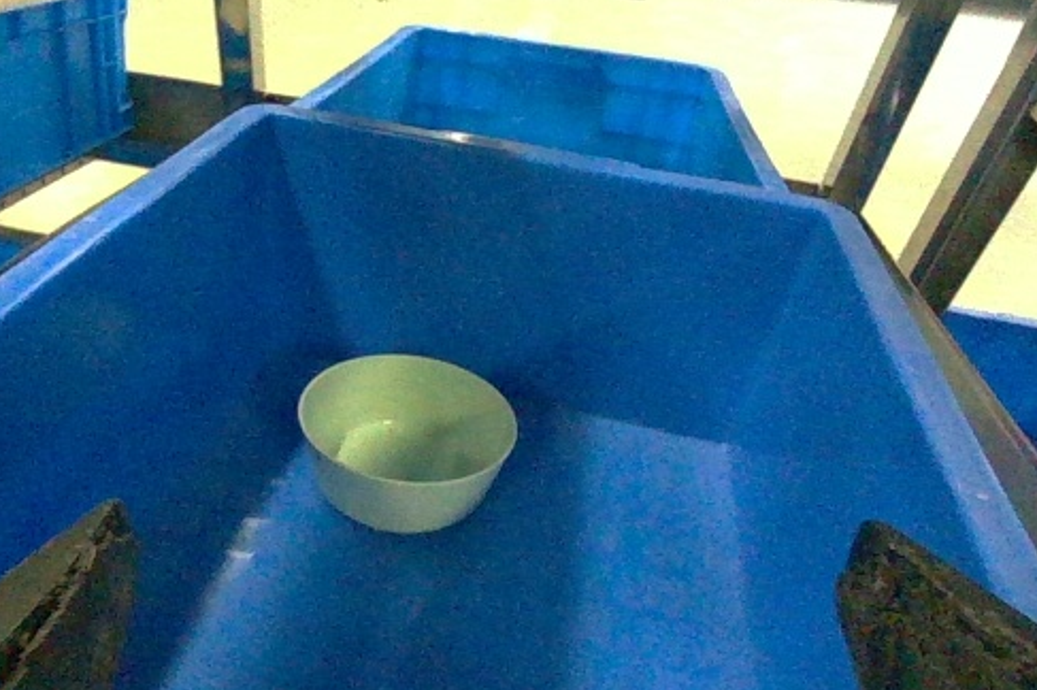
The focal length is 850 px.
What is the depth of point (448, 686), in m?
0.385
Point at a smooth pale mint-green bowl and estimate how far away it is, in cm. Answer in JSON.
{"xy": [409, 433], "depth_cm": 53.0}
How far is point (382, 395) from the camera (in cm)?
52.3
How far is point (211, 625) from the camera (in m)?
0.398
